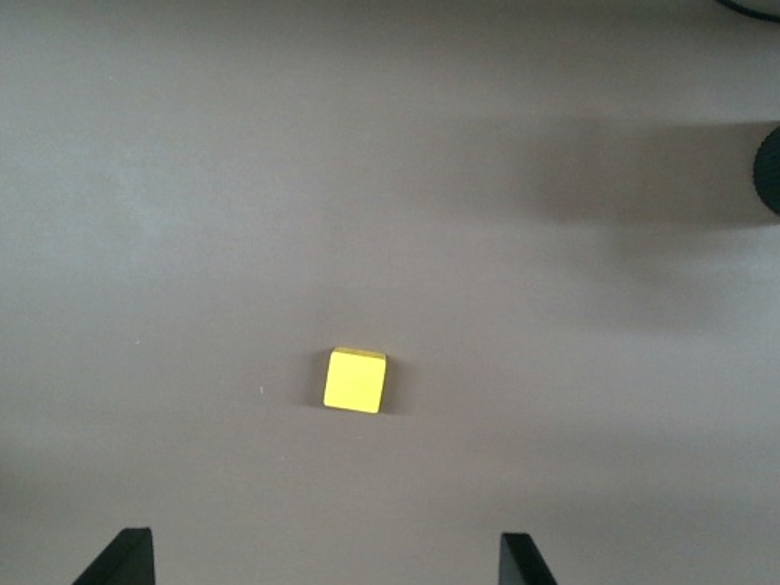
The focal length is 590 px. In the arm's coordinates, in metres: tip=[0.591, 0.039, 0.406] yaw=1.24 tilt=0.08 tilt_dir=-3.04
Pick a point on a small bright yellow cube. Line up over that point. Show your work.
Small bright yellow cube: at (355, 375)
Where the gripper would land: (369, 383)
Error right in the picture: about -0.013 m
Error up in the picture: about 0.007 m
Picture right, in the arm's axes = (cos(yaw), sin(yaw)) = (cos(1.24), sin(1.24)) = (0.325, 0.946)
Picture up, in the arm's axes = (-sin(yaw), cos(yaw)) = (-0.946, 0.325)
Move = error right * picture right + error up * picture up = -0.013 * (0.325, 0.946) + 0.007 * (-0.946, 0.325) = (-0.011, -0.010) m
Target = tip + move = (0.591, 0.039) + (-0.011, -0.010) = (0.580, 0.029) m
Distance to move = sqrt((-0.011)^2 + (-0.010)^2) = 0.015 m
Lined up already (within 0.02 m)? 0.015 < 0.02, so yes
